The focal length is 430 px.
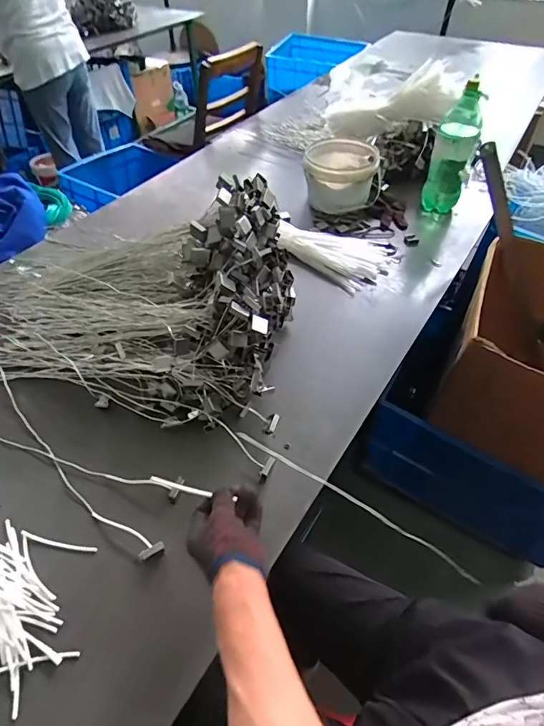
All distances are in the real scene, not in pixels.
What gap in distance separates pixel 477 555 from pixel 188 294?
1.317m

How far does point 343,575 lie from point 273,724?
29.4 cm

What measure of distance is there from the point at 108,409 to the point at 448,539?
1251mm

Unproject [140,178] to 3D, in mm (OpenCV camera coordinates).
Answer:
(-620, -871, 2026)

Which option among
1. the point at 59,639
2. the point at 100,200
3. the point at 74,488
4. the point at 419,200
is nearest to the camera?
the point at 59,639

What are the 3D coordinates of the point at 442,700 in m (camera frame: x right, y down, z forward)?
(0.179, 0.354, 0.450)

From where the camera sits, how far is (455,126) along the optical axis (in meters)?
1.106

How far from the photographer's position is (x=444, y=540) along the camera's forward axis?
148.2 centimetres

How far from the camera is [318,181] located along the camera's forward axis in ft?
4.034

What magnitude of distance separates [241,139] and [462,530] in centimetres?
168.4

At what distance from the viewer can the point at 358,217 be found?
4.124ft

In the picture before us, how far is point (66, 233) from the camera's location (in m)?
1.297

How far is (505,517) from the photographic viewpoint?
1.284m

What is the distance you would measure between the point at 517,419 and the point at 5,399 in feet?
3.630

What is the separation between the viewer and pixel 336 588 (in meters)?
0.604

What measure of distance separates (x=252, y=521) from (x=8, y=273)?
0.938 metres

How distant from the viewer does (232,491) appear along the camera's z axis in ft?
1.941

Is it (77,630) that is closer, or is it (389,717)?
(389,717)

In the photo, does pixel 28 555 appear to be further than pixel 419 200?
No

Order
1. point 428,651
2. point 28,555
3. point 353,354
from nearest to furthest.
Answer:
point 428,651
point 28,555
point 353,354

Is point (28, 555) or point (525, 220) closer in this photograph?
point (28, 555)

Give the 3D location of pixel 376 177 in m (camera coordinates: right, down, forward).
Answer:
(0.327, -0.577, 1.337)

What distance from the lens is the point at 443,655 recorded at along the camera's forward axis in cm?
48.8
